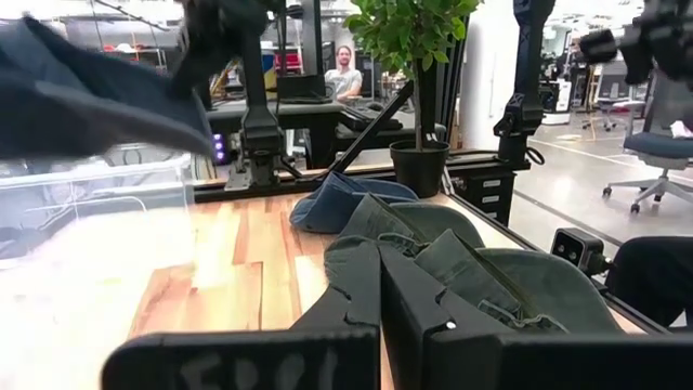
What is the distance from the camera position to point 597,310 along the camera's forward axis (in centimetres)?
35.7

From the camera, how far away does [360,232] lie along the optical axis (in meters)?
0.577

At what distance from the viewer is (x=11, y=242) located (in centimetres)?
40.9

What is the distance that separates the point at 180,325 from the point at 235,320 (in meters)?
0.060

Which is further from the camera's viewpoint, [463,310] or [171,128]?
[171,128]

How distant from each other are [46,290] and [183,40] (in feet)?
1.222

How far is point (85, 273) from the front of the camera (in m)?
0.473

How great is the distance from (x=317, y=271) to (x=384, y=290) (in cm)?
41.4

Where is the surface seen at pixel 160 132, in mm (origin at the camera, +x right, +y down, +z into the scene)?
(-187, -66, 346)

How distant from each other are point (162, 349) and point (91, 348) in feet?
1.414

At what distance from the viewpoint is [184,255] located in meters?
0.512

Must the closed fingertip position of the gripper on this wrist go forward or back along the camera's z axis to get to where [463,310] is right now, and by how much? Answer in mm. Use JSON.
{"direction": "back", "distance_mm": 43}

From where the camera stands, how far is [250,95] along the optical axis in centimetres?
67.6

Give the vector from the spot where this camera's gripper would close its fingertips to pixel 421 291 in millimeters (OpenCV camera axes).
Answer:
(5, 0, -36)

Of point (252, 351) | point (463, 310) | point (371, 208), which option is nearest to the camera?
point (252, 351)

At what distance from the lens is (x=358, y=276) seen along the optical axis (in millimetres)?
81

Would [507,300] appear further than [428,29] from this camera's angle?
No

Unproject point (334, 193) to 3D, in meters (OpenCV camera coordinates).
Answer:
(-0.025, -0.009, 0.584)

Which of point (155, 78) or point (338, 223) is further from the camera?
point (338, 223)

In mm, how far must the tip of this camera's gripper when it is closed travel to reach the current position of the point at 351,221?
484

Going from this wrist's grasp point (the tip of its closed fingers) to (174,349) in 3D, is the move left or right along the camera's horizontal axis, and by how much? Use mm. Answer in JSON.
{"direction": "left", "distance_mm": 28}

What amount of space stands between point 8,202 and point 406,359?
510 mm

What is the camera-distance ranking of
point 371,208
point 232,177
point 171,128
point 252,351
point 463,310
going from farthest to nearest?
point 232,177
point 371,208
point 171,128
point 463,310
point 252,351

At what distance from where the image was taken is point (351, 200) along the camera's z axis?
0.587 meters

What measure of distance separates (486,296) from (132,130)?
38.8cm

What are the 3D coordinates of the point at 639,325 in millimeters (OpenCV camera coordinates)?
(302, 132, 362)

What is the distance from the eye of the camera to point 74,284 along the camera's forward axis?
1.521 feet
